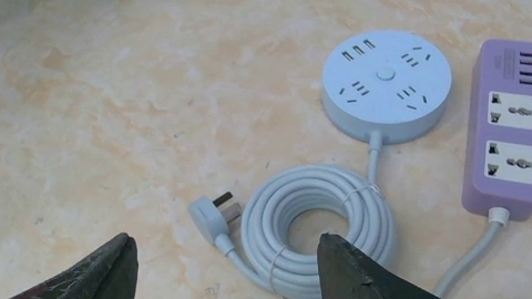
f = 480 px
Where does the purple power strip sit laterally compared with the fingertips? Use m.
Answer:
Right by 0.200 m
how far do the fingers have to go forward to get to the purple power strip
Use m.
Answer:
Approximately 0.159 m
